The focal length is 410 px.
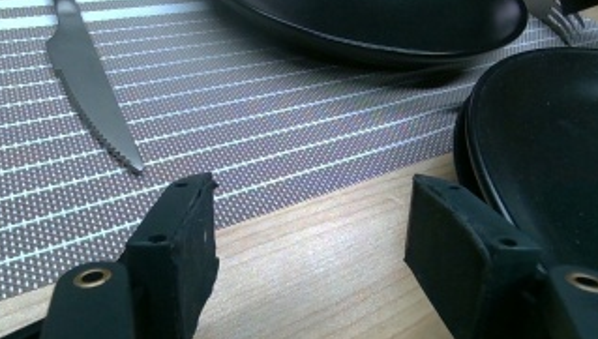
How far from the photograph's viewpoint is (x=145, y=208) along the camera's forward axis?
0.447 feet

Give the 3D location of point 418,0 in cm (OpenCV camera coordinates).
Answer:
(8.2, -11.6, 28.9)

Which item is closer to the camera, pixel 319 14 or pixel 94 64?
pixel 94 64

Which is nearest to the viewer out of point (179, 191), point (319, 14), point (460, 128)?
point (179, 191)

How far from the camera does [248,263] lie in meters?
0.130

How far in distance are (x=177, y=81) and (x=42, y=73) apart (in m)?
0.059

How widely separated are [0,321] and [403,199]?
140 mm

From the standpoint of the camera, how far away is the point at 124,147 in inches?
6.02

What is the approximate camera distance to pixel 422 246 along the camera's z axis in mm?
93

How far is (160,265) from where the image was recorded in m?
0.068

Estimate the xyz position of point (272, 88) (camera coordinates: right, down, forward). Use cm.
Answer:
(-1.3, -3.9, 20.0)

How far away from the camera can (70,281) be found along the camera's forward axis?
0.208ft

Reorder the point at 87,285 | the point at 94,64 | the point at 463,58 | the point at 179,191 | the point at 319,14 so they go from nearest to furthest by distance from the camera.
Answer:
the point at 87,285 → the point at 179,191 → the point at 94,64 → the point at 463,58 → the point at 319,14

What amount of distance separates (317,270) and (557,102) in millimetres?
141

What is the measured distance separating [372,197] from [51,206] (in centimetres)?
11.5

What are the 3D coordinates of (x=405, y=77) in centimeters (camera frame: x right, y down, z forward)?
(5.9, -5.1, 23.1)

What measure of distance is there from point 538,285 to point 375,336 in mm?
63

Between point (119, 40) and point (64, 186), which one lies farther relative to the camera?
point (119, 40)

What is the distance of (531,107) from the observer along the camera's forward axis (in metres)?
0.183

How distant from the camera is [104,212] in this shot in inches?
5.22

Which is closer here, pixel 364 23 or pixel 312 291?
pixel 312 291

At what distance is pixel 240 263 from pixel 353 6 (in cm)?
19.6

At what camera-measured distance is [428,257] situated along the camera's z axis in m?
0.090
